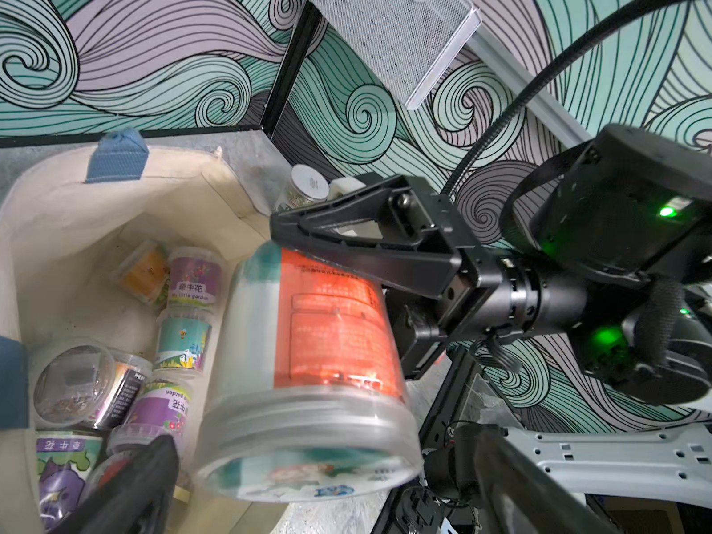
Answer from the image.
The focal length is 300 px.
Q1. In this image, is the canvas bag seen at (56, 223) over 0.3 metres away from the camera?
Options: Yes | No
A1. No

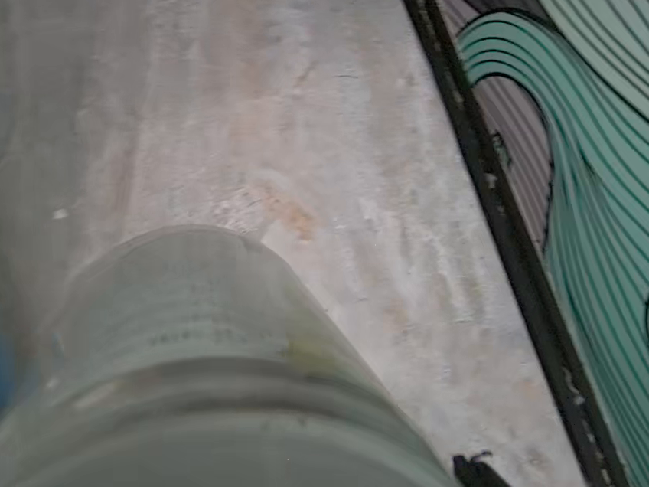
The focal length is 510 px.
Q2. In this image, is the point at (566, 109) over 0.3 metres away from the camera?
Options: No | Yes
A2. Yes

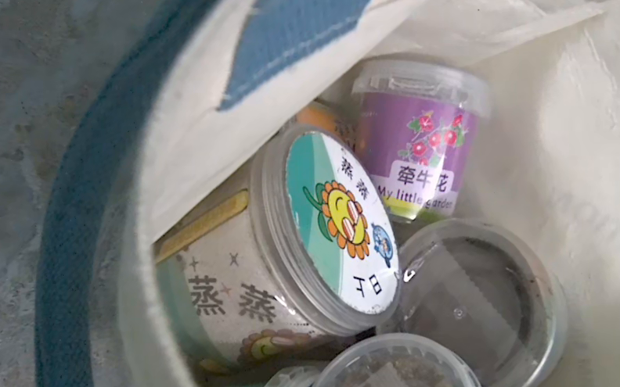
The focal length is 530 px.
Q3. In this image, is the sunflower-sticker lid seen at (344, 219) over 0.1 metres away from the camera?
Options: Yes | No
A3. Yes

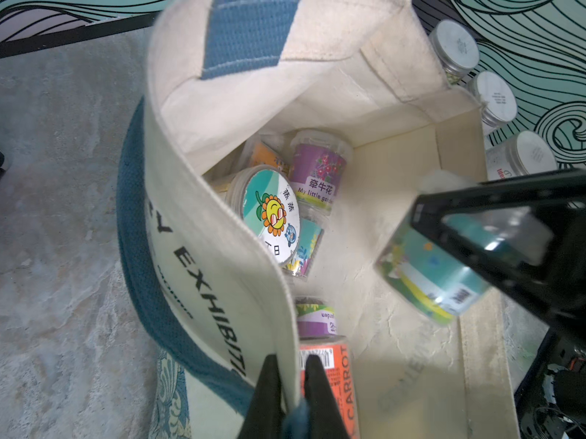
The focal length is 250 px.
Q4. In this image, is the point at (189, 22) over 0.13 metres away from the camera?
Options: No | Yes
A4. No

